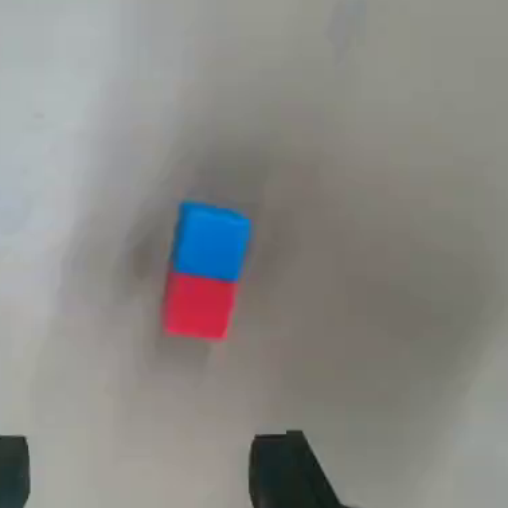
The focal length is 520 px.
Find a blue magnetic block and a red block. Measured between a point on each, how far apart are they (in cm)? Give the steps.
Blue magnetic block: at (210, 245), depth ≈ 26.9 cm
Red block: at (198, 303), depth ≈ 27.6 cm
Gap across the image ≈ 3.1 cm
Depth gap = 27.6 - 26.9 = 0.7 cm
Straight-line distance = √(gap across the image² + depth gap²) = √(3.1² + 0.7²) = 3.2 cm
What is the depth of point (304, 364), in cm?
33.8
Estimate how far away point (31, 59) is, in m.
0.277
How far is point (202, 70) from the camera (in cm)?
28.7
